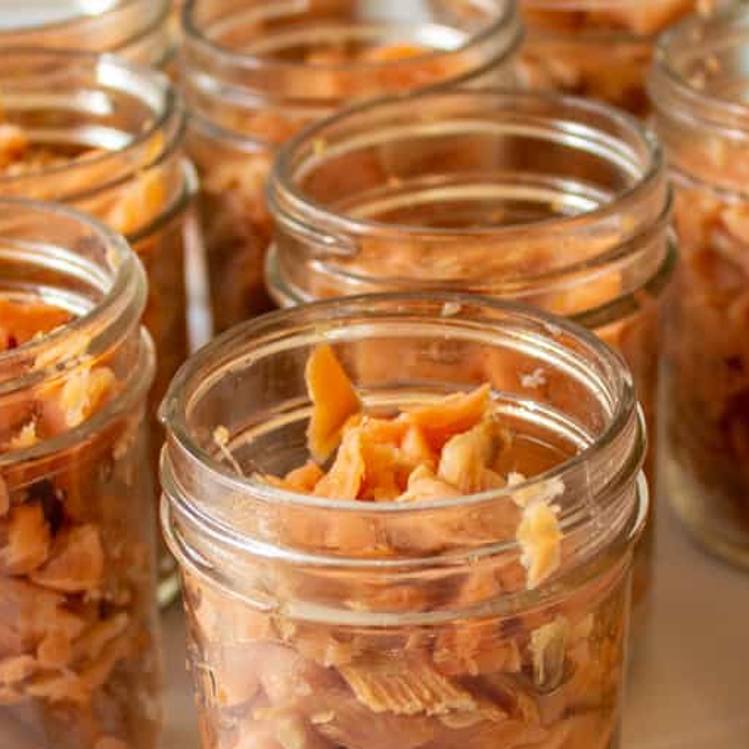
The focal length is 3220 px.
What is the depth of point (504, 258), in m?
0.625
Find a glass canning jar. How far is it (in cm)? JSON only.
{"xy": [412, 659], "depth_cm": 54.4}
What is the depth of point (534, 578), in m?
0.542
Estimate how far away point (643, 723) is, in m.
0.672
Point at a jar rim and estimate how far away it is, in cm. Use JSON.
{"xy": [388, 320], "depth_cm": 59.3}
